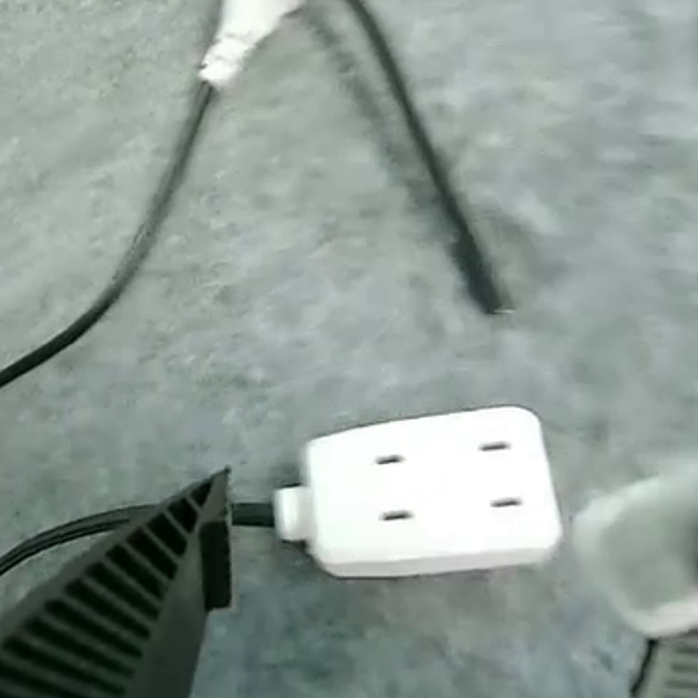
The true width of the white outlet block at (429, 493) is 3.2cm.
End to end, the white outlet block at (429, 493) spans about 5.8cm.
